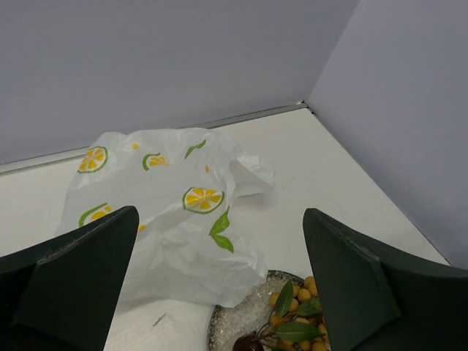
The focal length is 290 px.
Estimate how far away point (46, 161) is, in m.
0.659
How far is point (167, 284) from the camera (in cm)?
50.2
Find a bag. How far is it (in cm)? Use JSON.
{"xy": [175, 212], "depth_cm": 41.1}
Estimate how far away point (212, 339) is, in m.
0.496
